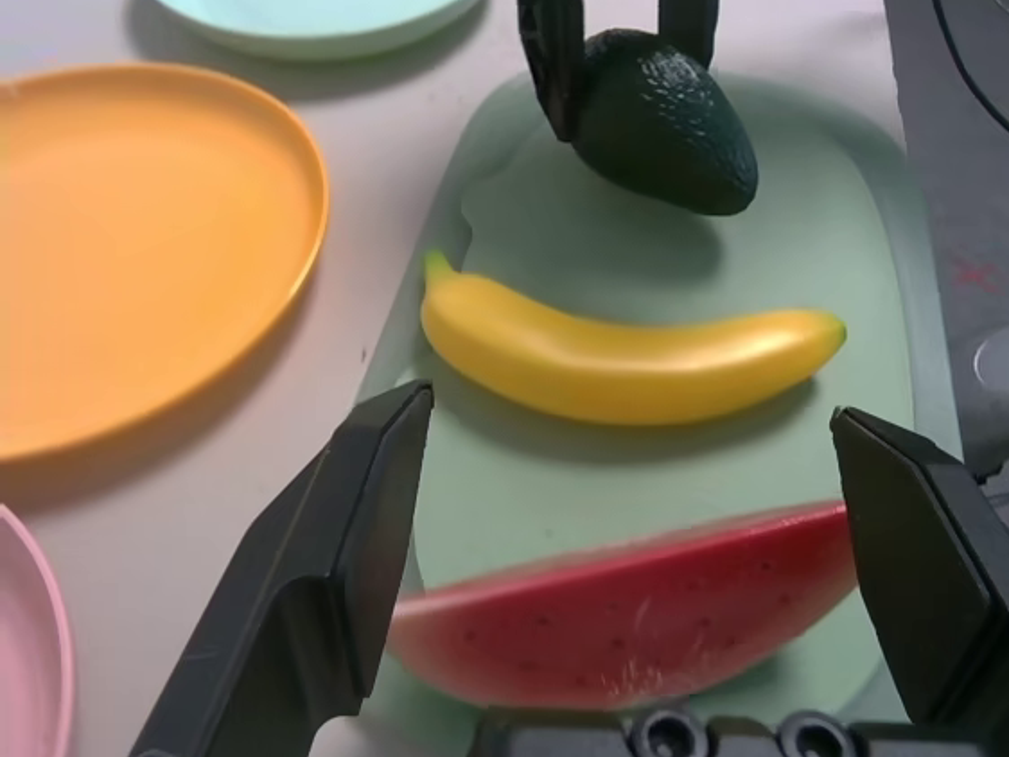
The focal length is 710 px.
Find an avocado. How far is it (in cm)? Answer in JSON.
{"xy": [659, 131], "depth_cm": 27.1}
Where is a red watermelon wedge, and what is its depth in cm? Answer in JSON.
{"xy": [652, 619], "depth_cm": 15.4}
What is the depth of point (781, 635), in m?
0.170
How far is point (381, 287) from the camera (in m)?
0.277
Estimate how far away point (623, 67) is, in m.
0.273
